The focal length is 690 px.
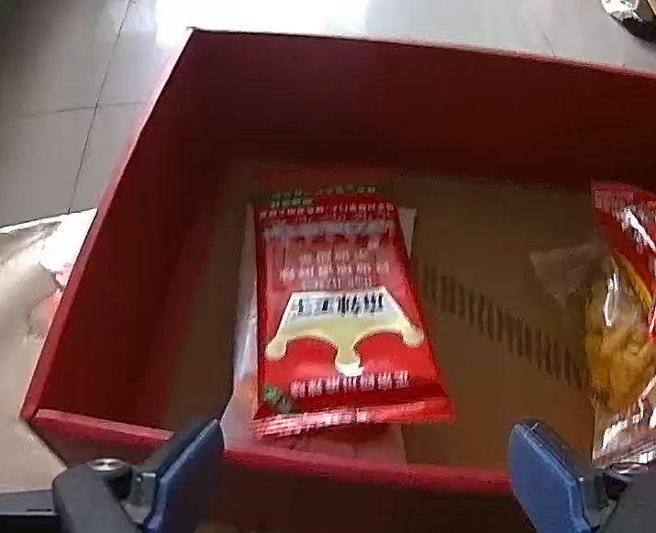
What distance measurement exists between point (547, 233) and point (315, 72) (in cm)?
11.2

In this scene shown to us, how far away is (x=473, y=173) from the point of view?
0.28 m

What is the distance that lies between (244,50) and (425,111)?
2.93 inches

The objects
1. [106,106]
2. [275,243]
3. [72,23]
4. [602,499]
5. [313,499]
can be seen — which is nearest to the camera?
[602,499]

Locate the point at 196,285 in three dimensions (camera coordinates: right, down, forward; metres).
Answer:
(-0.049, 0.007, 0.257)

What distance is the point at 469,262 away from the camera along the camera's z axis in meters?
0.26

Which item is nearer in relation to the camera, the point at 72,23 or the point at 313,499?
the point at 313,499

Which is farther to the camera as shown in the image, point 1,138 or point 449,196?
point 1,138

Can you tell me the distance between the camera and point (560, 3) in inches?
33.74

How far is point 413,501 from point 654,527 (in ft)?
0.29

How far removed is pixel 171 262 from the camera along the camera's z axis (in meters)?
0.25

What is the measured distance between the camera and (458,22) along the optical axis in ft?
2.68

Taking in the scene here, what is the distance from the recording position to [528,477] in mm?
118

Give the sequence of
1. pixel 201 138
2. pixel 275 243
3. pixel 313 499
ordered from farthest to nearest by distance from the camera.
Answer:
pixel 201 138 → pixel 275 243 → pixel 313 499

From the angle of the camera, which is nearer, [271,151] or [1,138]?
[271,151]

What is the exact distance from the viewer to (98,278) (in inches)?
7.66

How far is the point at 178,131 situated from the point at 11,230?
9.0 cm

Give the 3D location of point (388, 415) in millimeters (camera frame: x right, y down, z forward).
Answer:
(16, 41, 187)

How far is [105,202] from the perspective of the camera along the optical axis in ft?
0.66

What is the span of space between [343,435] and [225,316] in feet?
0.26

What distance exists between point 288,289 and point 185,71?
9.5 cm

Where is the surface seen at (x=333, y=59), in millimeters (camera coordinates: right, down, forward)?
(2, -79, 255)

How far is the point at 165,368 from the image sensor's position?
0.23 m
